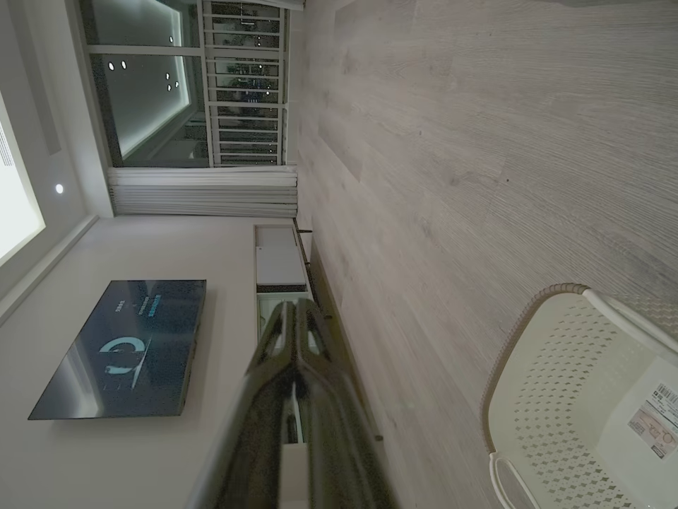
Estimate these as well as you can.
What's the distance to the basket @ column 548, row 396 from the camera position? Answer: 0.54 m
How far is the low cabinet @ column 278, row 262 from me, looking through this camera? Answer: 2.46 m
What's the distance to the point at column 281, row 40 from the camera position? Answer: 3.91 m
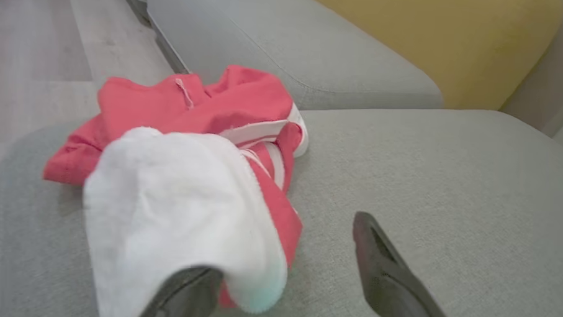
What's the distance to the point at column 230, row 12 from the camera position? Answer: 0.84 m
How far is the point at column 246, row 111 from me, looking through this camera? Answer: 0.26 m
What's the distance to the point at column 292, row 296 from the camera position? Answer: 0.21 m
